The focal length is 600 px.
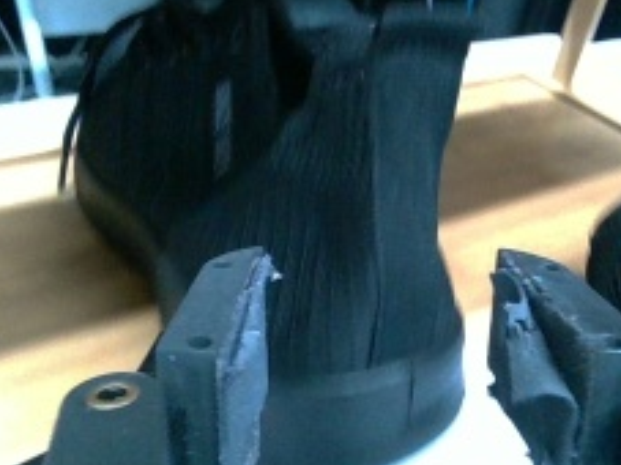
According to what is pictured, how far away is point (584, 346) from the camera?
0.243ft

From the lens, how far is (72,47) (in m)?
1.754

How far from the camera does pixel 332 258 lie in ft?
0.478

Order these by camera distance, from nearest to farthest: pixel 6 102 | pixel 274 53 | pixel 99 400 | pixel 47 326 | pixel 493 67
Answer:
pixel 99 400
pixel 274 53
pixel 47 326
pixel 493 67
pixel 6 102

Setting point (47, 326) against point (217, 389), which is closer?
point (217, 389)

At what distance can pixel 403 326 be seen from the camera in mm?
150

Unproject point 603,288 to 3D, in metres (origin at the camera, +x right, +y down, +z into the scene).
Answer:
(0.106, 0.020, 0.211)

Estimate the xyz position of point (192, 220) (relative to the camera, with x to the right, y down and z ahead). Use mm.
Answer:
(-36, -3, 183)

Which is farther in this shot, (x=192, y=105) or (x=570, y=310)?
(x=192, y=105)

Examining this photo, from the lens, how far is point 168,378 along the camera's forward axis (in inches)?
2.81

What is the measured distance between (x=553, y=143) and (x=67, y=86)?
1704mm

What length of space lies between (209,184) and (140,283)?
0.241 feet

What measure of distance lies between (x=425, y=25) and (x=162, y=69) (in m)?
0.116

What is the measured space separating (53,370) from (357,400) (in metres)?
0.114

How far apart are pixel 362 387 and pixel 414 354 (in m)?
0.016

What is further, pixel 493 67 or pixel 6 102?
pixel 6 102

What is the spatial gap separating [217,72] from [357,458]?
131mm

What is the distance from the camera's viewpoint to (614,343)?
74mm

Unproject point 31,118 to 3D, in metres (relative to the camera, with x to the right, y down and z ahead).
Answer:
(-0.162, -0.066, 0.355)

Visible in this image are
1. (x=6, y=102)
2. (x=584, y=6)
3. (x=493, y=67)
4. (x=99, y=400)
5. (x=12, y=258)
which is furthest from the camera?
(x=6, y=102)

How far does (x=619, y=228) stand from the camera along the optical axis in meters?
0.213

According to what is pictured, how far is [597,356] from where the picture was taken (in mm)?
71

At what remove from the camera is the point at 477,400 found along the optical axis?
213 mm
